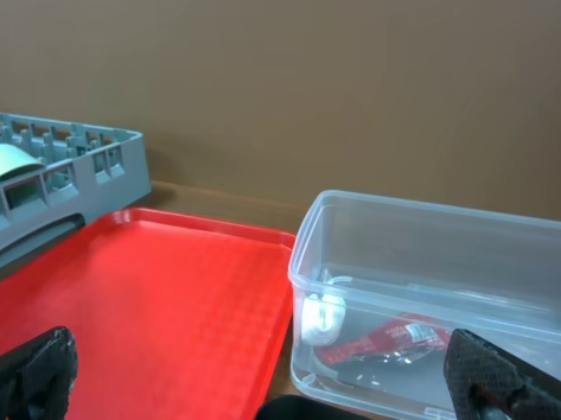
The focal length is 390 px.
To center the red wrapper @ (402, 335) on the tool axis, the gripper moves 10.7 cm to the right and 13.9 cm down.
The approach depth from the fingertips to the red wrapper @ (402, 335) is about 15.3 cm.
